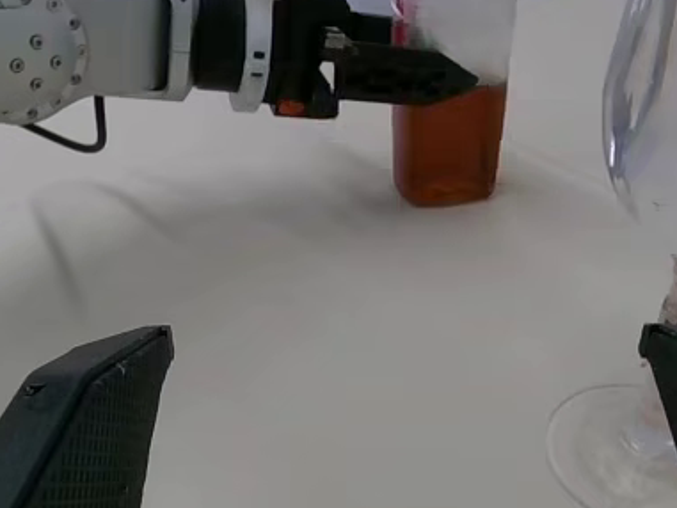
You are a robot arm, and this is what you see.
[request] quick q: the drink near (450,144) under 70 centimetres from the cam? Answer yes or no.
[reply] yes
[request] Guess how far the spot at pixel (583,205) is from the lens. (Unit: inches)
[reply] 14.9 inches
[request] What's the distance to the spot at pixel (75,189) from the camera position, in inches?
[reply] 16.6 inches
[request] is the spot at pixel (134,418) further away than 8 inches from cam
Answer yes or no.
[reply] no
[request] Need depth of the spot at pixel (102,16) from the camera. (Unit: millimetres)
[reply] 296 millimetres
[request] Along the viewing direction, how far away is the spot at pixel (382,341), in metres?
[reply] 0.287 metres
